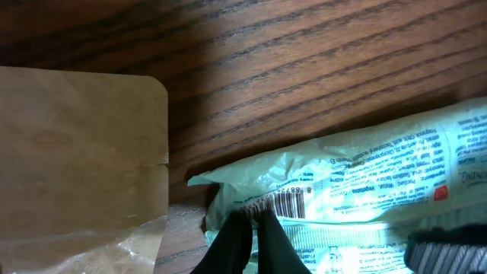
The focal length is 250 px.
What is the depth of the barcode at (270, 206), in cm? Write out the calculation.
Actual size ≈ 2.3 cm
Endpoints: (244, 207), (303, 205)
Size in the image = √((303 − 244)² + (207 − 205)²) = 59 px
Depth = focal length × actual size / size in the image = 250 × 2.3 / 59 = 9.7 cm
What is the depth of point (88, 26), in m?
0.065
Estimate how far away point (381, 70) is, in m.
0.096
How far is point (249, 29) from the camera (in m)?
0.077
